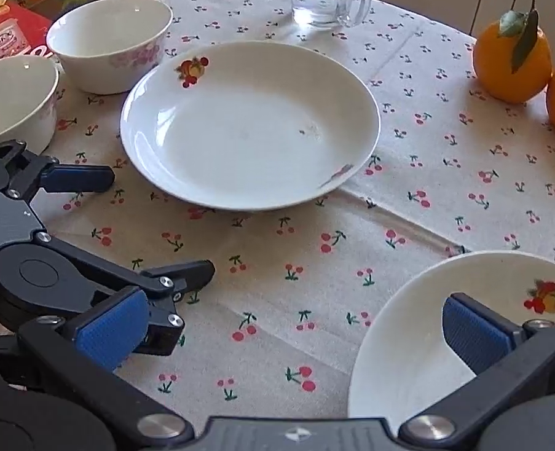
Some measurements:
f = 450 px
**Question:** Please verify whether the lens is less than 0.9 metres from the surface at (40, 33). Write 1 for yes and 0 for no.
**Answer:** 1

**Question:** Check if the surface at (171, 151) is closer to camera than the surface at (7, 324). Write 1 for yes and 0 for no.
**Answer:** 0

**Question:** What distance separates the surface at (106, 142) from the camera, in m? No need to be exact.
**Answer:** 0.33 metres

